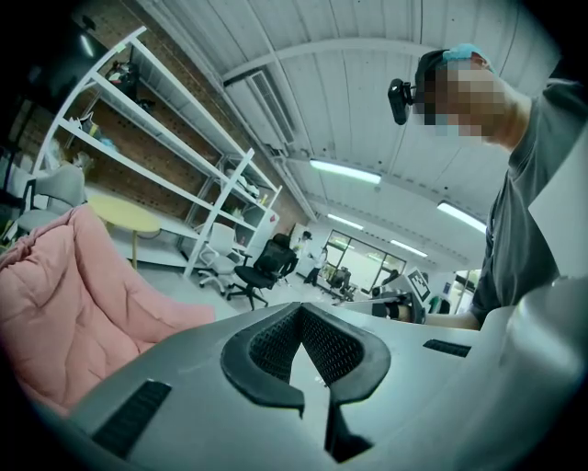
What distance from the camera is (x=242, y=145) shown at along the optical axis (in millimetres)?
2226

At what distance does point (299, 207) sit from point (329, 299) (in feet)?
11.290

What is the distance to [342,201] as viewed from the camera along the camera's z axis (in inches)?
157.27

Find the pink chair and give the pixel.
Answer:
(64, 295)

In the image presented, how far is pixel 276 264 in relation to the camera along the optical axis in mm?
2143

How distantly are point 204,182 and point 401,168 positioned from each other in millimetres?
3176

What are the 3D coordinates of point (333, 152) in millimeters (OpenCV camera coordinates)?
(685, -1498, 2283)

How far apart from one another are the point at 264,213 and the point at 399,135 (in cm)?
250.0

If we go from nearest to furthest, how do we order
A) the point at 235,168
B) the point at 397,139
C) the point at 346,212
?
the point at 397,139 < the point at 235,168 < the point at 346,212

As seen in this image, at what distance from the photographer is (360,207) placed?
12.315ft

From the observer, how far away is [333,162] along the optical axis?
8.066 ft

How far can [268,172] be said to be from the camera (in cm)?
313.1

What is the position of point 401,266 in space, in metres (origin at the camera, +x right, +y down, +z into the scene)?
(4.242, 1.309, 4.798)

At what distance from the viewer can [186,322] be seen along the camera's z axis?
41.6cm

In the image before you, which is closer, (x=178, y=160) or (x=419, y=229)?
(x=178, y=160)

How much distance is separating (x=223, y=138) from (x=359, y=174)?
6.532 feet

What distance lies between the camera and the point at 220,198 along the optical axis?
1698mm

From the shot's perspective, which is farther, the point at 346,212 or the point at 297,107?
the point at 346,212
